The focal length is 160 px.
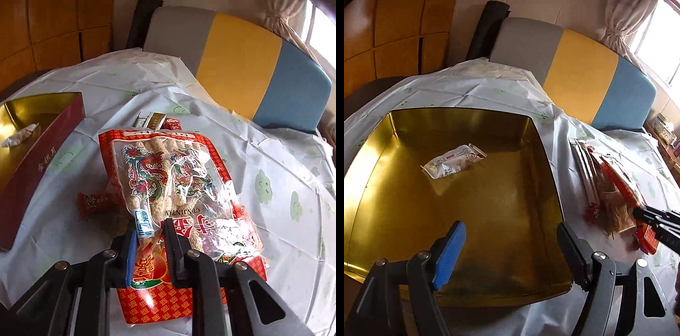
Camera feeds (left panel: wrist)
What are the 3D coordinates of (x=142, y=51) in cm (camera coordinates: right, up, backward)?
(-13.4, 73.4, -78.5)

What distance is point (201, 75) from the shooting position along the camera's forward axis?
0.749 m

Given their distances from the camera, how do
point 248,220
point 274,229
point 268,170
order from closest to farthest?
point 248,220, point 274,229, point 268,170

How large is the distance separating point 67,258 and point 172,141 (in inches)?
6.75

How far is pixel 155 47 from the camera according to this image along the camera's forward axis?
74.2 cm

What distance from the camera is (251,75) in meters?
0.626

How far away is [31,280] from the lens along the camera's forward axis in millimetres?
90

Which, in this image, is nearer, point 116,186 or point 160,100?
point 116,186

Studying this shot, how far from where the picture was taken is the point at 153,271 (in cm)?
10.0

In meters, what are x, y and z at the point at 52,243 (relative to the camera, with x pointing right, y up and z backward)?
(-0.125, -0.082, -0.124)

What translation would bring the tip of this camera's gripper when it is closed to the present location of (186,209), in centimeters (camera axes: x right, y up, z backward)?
(2.9, 1.1, -0.8)

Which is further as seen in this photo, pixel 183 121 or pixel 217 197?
pixel 183 121

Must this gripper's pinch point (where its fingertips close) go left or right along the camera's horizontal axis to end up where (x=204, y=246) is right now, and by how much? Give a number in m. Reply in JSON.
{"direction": "right", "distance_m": 0.044}

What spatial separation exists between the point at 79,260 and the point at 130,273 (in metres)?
0.101

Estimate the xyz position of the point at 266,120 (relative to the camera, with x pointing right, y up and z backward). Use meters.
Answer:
(0.537, 0.263, -0.713)

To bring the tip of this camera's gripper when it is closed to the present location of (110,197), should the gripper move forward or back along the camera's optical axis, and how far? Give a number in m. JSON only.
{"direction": "forward", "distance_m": 0.036}

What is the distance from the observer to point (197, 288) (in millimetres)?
52

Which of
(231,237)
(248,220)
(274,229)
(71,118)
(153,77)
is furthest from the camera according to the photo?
(153,77)

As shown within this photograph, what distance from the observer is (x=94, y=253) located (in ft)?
0.435

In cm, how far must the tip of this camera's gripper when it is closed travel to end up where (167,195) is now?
2.8

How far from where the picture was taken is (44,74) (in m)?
0.445

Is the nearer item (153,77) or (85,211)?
(85,211)

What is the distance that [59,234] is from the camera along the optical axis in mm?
134

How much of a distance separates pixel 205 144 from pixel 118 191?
119mm

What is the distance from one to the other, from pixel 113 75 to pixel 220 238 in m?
0.480

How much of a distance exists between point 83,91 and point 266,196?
1.491ft

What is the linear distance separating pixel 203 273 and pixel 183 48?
95.1 cm
